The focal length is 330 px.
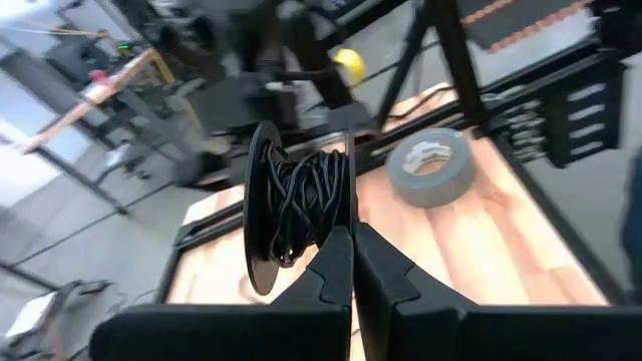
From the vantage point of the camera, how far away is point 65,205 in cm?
436.5

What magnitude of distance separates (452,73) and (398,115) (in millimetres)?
192

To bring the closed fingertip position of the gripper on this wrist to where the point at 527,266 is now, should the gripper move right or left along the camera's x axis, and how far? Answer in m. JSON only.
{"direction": "right", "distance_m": 0.238}

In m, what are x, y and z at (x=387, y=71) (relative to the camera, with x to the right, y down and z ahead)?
(0.497, -0.867, 2.517)

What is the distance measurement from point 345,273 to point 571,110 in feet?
2.195

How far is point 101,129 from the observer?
3303 mm

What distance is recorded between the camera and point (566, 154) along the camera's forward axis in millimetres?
622

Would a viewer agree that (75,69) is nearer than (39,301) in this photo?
No

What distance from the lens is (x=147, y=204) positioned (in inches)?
124.64

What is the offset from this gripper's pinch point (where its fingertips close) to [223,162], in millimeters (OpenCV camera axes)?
(-98, -37, 173)

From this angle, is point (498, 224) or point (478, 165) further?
point (478, 165)

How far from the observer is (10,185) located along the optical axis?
4699 mm

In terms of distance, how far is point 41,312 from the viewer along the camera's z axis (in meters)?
2.314

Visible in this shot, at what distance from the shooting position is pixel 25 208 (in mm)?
5292

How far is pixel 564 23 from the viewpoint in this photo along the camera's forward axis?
1858mm

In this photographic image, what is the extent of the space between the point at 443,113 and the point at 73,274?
11.591 feet

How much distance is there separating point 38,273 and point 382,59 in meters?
4.033

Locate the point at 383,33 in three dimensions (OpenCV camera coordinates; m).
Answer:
(0.563, -1.405, 3.033)

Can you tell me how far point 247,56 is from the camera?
0.857ft

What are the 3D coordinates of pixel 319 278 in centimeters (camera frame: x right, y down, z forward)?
(-0.1, 2.0, 6.7)

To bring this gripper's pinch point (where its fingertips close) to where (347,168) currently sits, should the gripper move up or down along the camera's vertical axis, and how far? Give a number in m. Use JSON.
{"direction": "up", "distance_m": 0.025}

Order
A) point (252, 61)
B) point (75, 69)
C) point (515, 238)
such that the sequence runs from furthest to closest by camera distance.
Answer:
point (75, 69), point (515, 238), point (252, 61)

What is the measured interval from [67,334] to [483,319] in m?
3.116

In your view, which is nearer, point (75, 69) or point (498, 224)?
point (498, 224)

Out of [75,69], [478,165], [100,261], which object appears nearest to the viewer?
[478,165]

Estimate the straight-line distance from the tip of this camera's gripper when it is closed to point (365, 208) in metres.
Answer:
0.491

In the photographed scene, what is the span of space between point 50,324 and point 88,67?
2.539 metres
